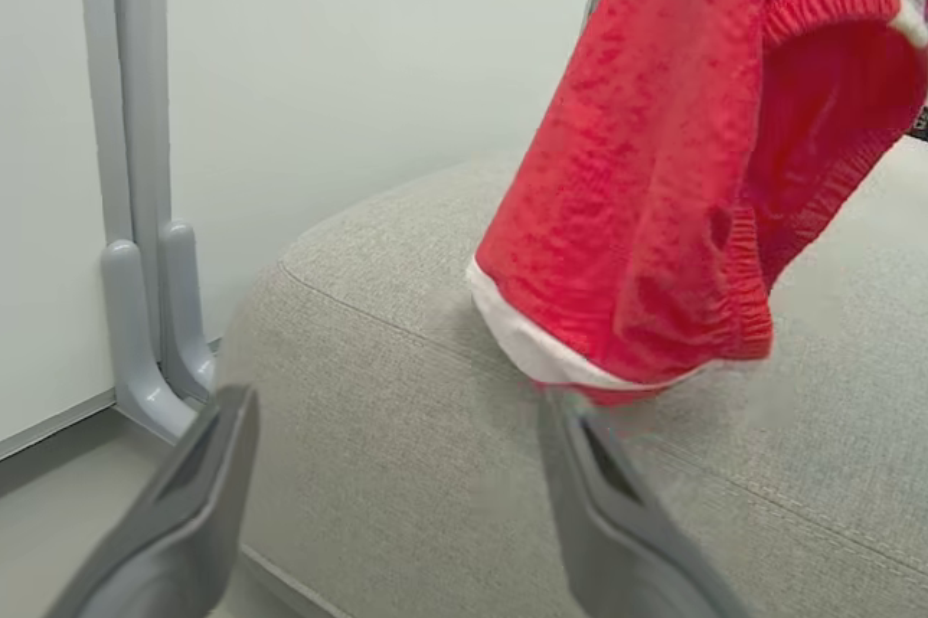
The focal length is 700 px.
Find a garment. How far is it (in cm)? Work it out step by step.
Location: (695, 150)
Endpoints: (575, 47), (860, 184)
Size in the image = sqrt((860 - 575)^2 + (184 - 47)^2) = 316 px
True size: about 13.0 cm
Distance from the camera = focal length * true size / size in the image = 700 * 13.0 / 316 = 28.8 cm
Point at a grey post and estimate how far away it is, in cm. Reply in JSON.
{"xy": [136, 162], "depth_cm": 65.7}
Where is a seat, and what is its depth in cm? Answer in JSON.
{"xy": [898, 480], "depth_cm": 32.5}
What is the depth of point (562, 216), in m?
0.318
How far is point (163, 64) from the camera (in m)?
0.636
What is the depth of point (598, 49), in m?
0.301
